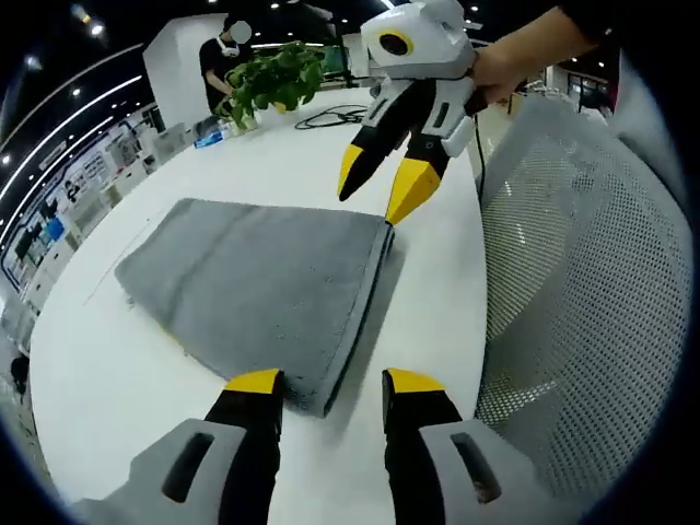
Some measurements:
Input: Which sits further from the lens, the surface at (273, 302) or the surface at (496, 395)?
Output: The surface at (273, 302) is further.
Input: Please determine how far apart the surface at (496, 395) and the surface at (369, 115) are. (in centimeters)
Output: Looks like 23.9 cm.
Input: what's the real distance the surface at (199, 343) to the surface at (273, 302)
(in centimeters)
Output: roughly 7.4 cm
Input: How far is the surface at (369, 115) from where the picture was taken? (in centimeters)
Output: Roughly 17.1 cm.
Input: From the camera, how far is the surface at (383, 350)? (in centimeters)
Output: About 15.4 cm from the camera.
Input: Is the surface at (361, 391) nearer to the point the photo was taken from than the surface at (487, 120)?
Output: Yes.
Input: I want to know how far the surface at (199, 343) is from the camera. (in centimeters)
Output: Roughly 15.3 cm from the viewpoint.
